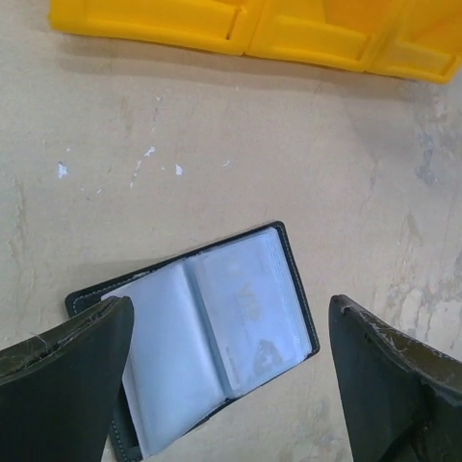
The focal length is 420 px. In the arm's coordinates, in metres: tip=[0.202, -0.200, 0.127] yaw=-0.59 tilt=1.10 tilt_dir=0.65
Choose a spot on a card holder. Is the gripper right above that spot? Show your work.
Card holder: at (222, 336)
Going straight down, the gripper lands at: (130, 305)
Gap right in the picture ≈ 0.057 m
Gap up in the picture ≈ -0.019 m
Picture right, in the arm's axes = (cos(yaw), sin(yaw)) = (cos(-0.59), sin(-0.59)) = (0.831, -0.556)
Picture up, in the arm's axes = (-sin(yaw), cos(yaw)) = (0.556, 0.831)
Move = gap right × picture right + gap up × picture up = 0.057 × (0.831, -0.556) + (-0.019) × (0.556, 0.831) = (0.037, -0.047) m
Goal = tip + move = (0.202, -0.200) + (0.037, -0.047) = (0.239, -0.247) m
Length of the move = √(0.037² + (-0.047)²) = 0.060 m
Lined up (within 0.02 m)? 0.060 ≥ 0.02, so no
